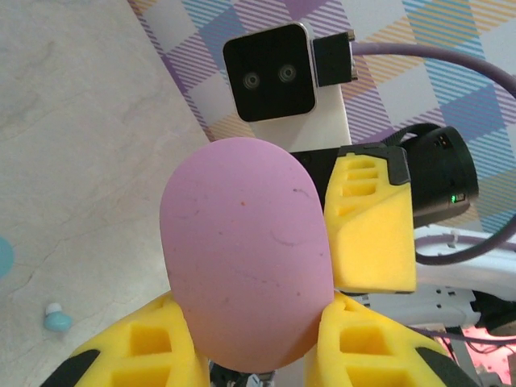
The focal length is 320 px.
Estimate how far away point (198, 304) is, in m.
0.08
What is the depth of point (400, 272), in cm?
9.1
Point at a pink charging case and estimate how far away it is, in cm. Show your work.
Location: (246, 258)
Edge pixels: (225, 140), (268, 370)
Size in pixels = sqrt((268 - 225)**2 + (370 - 140)**2) = 234 px
Physical size ~ 5.8 cm
Distance = focal length * physical size / size in pixels = 320 * 5.8 / 234 = 7.9 cm
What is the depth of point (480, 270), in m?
0.30
